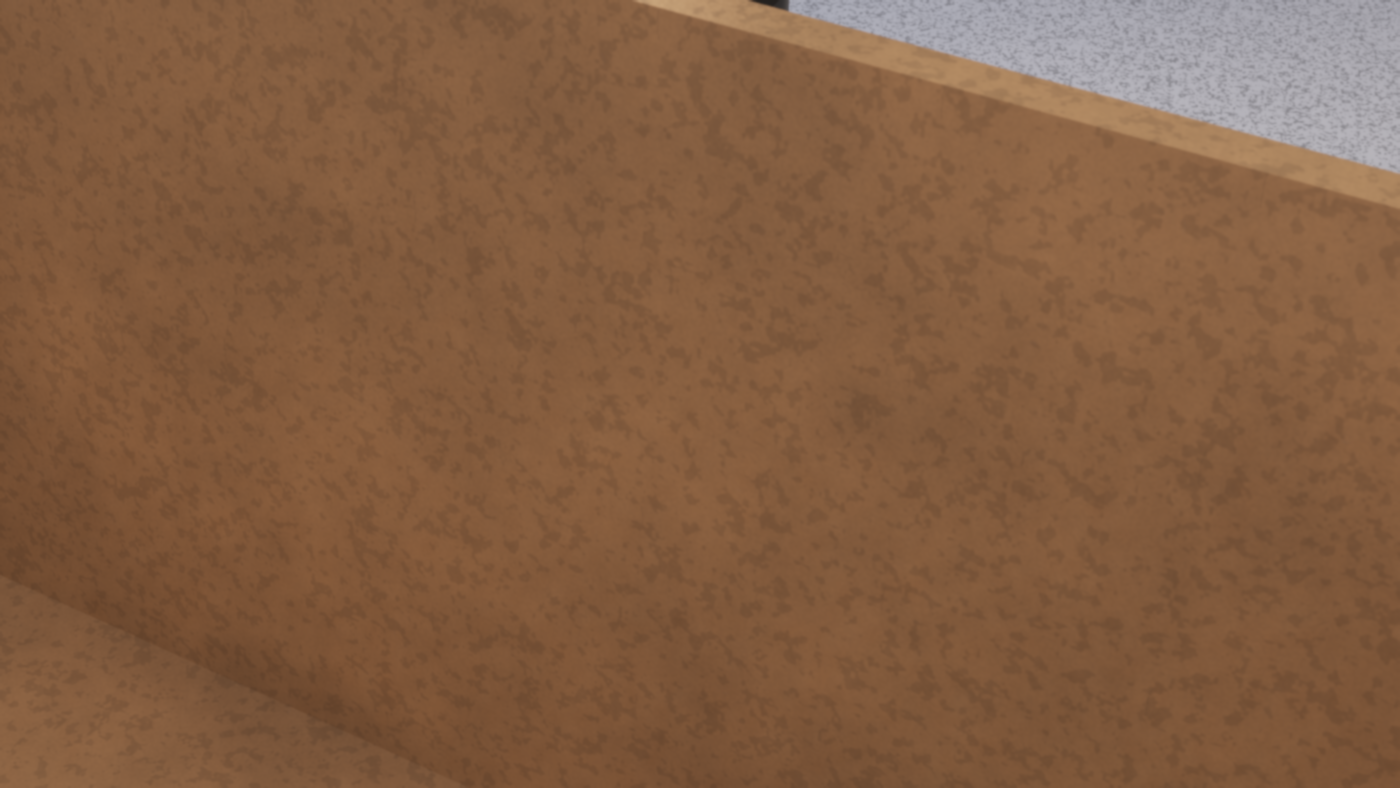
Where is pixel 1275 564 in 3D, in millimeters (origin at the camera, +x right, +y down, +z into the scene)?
(99, 29, 356)

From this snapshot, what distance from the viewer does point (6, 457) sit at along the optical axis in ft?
1.74

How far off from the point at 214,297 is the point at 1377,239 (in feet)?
0.84

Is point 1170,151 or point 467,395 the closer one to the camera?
point 1170,151

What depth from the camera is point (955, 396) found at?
1.219 feet

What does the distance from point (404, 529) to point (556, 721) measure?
0.06 meters

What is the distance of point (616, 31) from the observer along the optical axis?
1.210ft

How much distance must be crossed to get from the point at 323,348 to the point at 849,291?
0.441ft

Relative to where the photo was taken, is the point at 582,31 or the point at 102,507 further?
the point at 102,507

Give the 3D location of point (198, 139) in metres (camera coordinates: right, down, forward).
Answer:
(-0.106, -0.054, 0.436)

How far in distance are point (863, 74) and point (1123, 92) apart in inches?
20.33

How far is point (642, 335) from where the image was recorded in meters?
0.40

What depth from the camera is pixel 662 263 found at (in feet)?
1.28

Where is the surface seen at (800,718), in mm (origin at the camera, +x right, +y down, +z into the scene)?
(21, 68, 433)

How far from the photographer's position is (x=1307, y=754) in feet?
1.22

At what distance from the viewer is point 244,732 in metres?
0.52

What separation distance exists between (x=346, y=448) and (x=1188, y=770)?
19.6 centimetres

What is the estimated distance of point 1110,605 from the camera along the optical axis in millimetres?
378

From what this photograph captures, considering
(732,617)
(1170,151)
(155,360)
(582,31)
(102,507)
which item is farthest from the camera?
(102,507)

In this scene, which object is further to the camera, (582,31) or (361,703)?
(361,703)

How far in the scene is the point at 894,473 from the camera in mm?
387

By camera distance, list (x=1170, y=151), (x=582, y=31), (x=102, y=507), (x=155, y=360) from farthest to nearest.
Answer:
(x=102, y=507), (x=155, y=360), (x=582, y=31), (x=1170, y=151)
